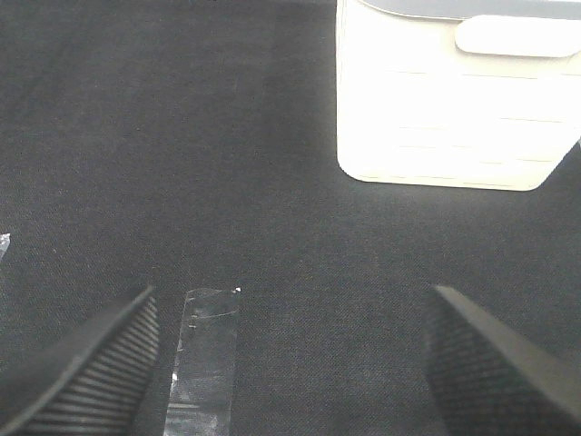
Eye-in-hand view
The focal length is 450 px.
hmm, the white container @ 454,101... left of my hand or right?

Right

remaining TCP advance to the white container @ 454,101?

27.6 centimetres

